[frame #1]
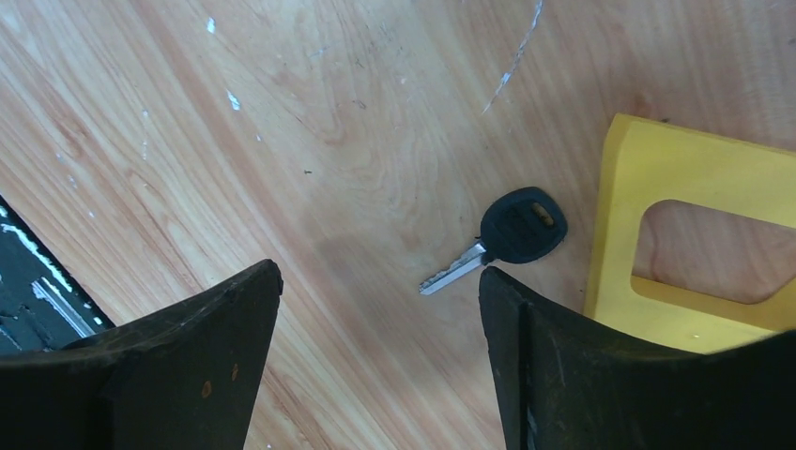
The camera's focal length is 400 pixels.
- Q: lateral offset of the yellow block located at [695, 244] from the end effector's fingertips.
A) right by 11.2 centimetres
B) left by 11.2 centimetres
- A
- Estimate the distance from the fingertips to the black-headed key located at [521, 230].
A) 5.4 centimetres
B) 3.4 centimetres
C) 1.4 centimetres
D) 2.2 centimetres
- A
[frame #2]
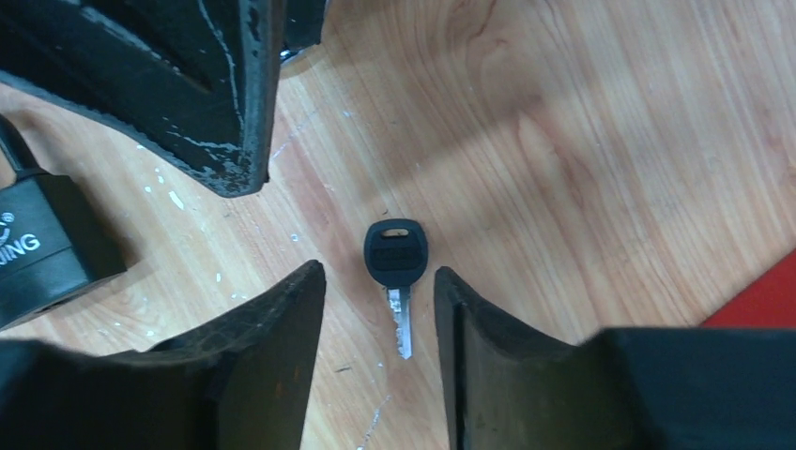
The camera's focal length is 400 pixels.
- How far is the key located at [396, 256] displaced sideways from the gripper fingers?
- right by 0.7 centimetres
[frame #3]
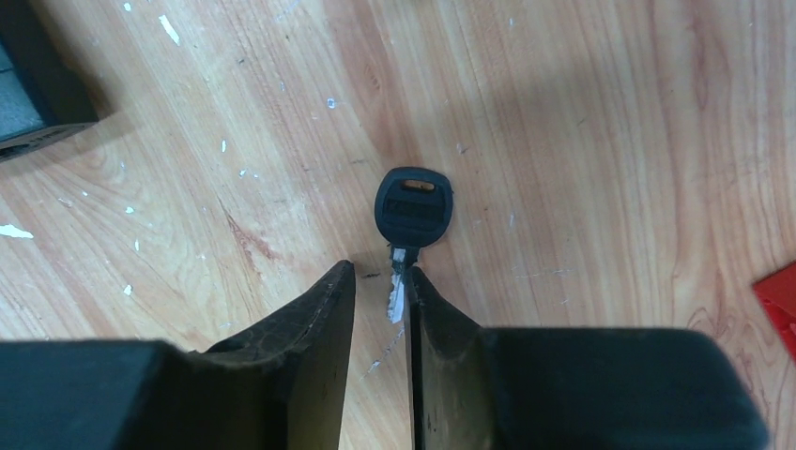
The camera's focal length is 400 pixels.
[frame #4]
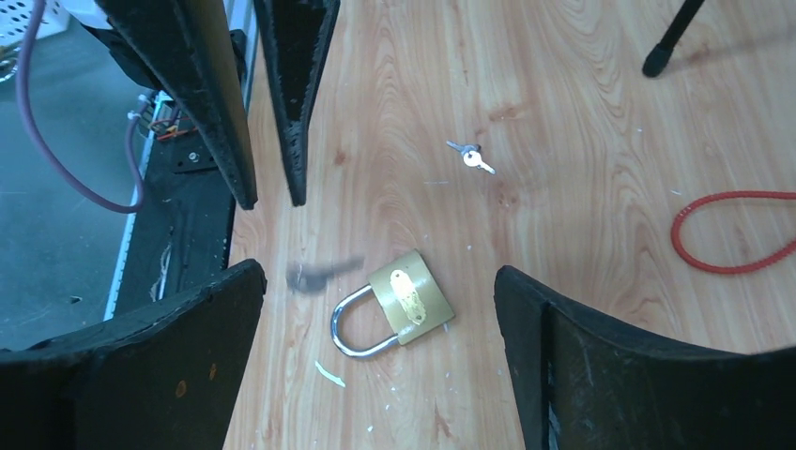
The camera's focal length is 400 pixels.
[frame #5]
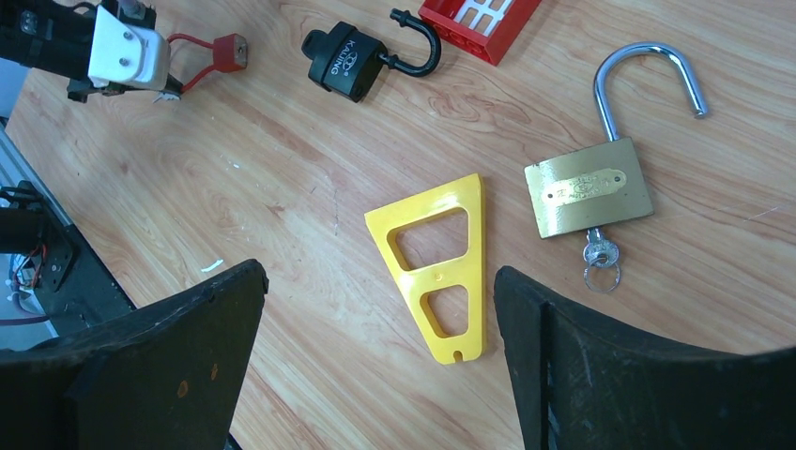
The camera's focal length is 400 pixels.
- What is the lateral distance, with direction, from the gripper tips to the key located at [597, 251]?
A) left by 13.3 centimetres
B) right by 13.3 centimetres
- B
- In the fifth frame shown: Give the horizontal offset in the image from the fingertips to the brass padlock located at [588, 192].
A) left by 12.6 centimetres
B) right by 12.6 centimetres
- B
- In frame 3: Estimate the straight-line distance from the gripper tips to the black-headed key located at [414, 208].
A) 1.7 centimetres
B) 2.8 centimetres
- B
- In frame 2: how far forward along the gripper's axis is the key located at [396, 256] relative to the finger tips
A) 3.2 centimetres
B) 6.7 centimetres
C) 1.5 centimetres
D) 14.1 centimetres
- C
